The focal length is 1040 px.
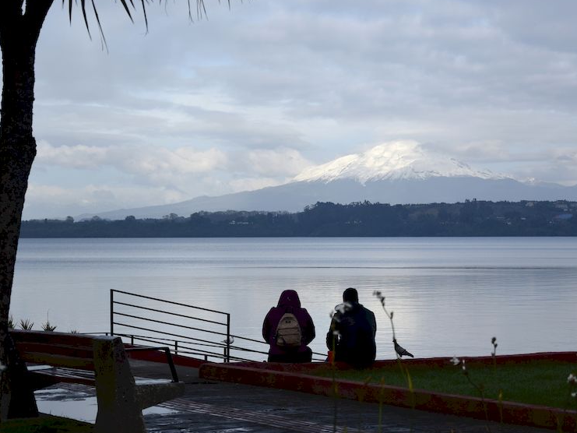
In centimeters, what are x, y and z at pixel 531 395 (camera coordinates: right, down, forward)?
(264, 194, 1120)

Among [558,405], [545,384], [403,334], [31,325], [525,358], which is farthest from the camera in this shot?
[403,334]

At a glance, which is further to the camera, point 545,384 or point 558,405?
point 545,384

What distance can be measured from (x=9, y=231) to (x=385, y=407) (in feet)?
14.5

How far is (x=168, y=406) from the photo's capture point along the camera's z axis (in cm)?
1091

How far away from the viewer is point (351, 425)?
9519 mm

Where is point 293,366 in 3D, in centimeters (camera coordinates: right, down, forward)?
(7, 199, 1375)

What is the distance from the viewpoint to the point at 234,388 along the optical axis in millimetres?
12288

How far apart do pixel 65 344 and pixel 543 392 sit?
521cm

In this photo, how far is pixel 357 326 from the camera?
45.0 ft

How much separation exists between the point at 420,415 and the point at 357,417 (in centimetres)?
64

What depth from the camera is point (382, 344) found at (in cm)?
4072

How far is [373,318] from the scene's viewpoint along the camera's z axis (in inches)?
545

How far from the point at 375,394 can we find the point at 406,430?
61.4 inches

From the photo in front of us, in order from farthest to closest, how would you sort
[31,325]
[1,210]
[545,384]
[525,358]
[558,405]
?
[31,325]
[525,358]
[545,384]
[558,405]
[1,210]

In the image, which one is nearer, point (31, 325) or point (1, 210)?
point (1, 210)

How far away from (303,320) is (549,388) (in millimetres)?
3930

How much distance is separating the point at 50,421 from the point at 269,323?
17.4 feet

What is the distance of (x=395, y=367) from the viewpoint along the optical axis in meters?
14.4

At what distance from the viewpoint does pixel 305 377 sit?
1164 cm

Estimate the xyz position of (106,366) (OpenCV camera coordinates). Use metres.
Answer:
(-1.50, 1.23, 8.57)

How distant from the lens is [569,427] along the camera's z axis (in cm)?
897

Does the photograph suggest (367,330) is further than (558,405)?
Yes
